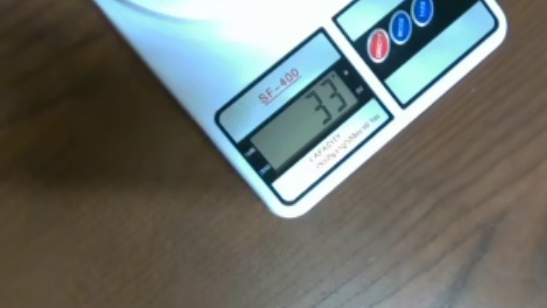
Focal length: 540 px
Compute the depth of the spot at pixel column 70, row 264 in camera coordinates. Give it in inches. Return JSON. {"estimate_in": 10.0}
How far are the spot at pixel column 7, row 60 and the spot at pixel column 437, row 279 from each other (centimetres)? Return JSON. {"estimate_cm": 23.9}
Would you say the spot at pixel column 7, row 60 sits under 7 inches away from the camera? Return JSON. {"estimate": false}
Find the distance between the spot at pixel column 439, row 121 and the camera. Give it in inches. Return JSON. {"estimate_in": 10.8}
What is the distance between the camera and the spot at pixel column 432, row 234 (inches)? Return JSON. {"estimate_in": 10.4}
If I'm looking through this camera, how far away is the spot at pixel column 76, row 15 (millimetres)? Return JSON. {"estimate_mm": 273}
